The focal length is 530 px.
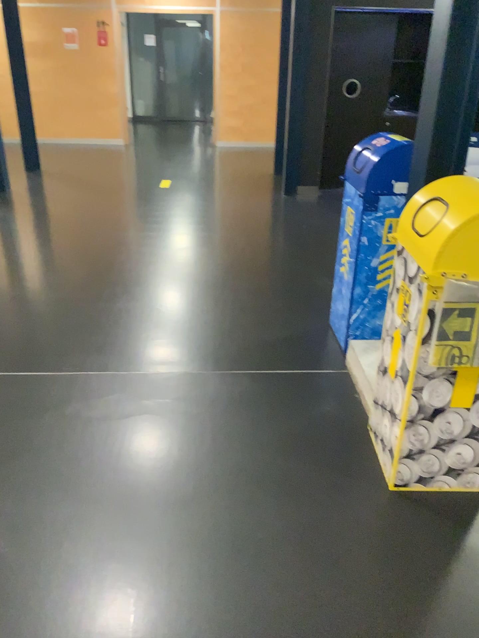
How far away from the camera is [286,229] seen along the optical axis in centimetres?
492

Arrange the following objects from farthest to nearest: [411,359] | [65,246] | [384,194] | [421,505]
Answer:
1. [65,246]
2. [384,194]
3. [421,505]
4. [411,359]

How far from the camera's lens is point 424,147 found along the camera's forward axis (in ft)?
6.78

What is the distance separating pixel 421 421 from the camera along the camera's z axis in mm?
1841

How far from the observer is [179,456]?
2.09 m

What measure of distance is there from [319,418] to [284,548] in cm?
72

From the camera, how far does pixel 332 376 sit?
263 centimetres

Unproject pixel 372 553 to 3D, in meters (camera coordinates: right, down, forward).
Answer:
(0.43, 0.77, 1.70)

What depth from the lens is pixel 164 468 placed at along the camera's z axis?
79.6 inches

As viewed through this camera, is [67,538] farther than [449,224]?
Yes

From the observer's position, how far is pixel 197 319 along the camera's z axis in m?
3.17

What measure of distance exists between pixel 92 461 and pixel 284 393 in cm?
92

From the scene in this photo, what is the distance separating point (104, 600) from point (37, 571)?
254mm

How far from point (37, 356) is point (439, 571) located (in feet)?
6.82

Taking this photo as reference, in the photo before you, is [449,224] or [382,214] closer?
[449,224]

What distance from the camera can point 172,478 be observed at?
1.98m

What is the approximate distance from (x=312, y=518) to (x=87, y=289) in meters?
2.30

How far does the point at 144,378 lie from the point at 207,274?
1.39m

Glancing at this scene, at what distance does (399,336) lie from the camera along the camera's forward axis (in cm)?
187

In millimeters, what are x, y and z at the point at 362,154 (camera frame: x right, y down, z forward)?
(580, -742, 2502)

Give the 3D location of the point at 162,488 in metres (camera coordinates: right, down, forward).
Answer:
(-0.28, 0.64, 1.93)

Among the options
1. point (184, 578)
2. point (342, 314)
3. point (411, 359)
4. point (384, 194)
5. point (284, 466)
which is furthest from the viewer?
point (342, 314)

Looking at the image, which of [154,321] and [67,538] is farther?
[154,321]
